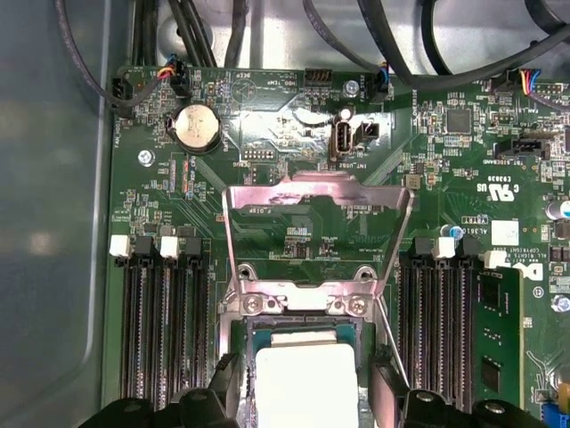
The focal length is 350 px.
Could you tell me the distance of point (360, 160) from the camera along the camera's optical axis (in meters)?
0.166

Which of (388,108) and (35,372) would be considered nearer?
(35,372)

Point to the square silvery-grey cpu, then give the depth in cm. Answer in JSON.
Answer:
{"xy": [305, 384], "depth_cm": 15.0}

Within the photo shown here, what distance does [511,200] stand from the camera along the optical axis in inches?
6.57

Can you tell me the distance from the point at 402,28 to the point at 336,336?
159 millimetres

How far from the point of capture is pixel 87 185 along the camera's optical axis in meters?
0.149

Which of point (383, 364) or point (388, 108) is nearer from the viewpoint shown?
point (383, 364)

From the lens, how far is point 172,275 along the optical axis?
0.158m

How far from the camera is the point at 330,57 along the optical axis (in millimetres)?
182

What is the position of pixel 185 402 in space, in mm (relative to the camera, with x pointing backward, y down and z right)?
(-104, 54, -29)

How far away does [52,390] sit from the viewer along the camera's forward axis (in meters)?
0.128

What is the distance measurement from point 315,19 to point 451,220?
0.108 meters

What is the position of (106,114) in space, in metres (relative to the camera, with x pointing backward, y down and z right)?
(-0.160, -0.048, -0.081)

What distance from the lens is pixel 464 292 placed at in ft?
0.523

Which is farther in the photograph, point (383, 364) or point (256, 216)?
point (256, 216)

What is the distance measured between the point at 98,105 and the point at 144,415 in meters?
0.128

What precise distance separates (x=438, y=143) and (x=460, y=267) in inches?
2.32

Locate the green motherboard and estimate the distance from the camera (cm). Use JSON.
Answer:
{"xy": [285, 125], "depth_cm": 16.6}

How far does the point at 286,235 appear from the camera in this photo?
164 mm
